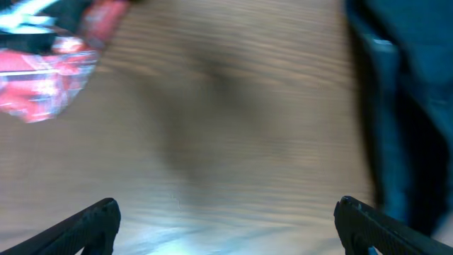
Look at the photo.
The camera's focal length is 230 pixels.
To be in line with the navy garment near (410, 84), the fingertips should slide 267 millimeters to the right.
From the viewpoint of this photo, the navy garment near (410, 84) is 334 millimeters away.
